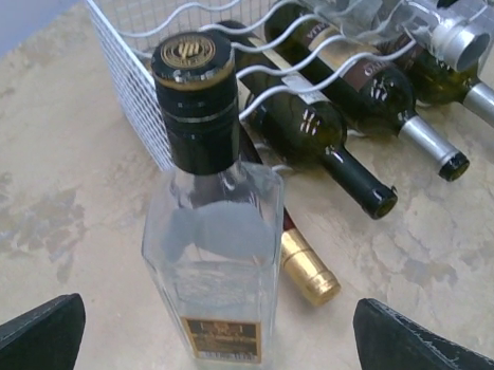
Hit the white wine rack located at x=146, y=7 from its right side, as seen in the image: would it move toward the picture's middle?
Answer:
no
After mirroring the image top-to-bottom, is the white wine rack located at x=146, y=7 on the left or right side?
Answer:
left
